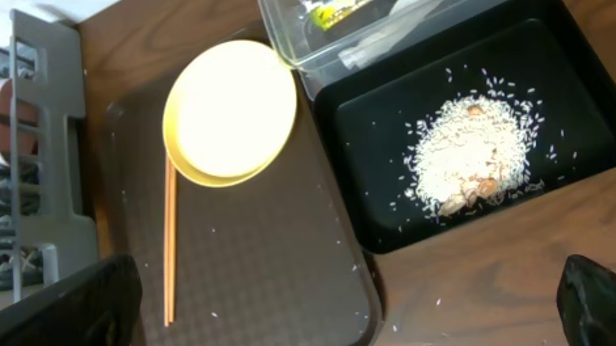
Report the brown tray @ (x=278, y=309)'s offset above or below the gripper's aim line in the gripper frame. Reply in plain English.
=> It's 287 millimeters down.
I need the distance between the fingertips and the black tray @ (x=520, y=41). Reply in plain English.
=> Estimated at 420 millimeters.
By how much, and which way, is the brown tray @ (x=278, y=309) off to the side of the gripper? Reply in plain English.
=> Estimate: 71 millimeters to the left.
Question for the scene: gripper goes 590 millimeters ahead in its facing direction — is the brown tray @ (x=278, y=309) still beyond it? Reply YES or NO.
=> NO.
